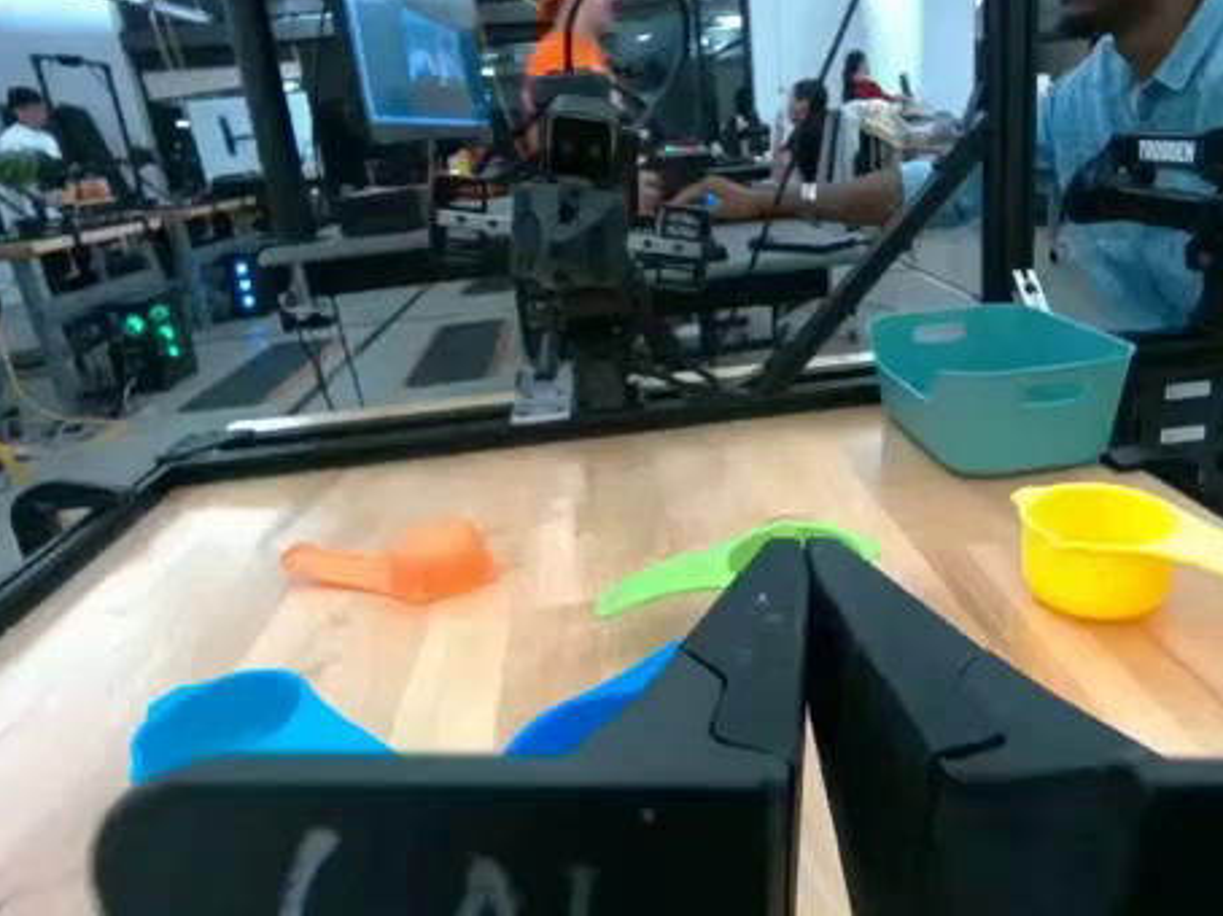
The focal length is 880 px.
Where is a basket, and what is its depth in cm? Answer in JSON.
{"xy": [1041, 413], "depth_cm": 58.4}
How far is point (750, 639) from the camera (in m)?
0.077
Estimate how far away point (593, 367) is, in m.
0.755
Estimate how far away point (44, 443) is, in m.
3.732
